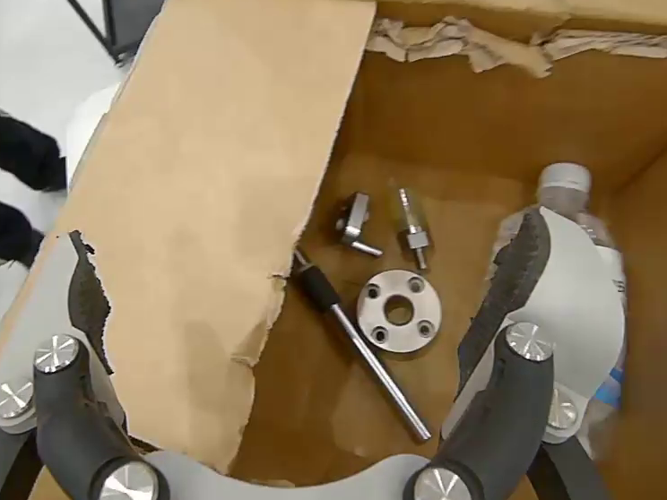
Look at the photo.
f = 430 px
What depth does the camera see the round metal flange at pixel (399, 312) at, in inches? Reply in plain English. From the lens, the round metal flange at pixel (399, 312) is about 12 inches away.
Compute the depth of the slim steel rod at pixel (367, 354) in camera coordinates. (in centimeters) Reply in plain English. The slim steel rod at pixel (367, 354) lies at roughly 29 centimeters from the camera.
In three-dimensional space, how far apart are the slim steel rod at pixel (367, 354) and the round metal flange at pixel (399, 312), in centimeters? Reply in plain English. The distance separating the slim steel rod at pixel (367, 354) and the round metal flange at pixel (399, 312) is roughly 4 centimeters.
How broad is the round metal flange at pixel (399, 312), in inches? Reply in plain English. In reality, the round metal flange at pixel (399, 312) is 2 inches wide.
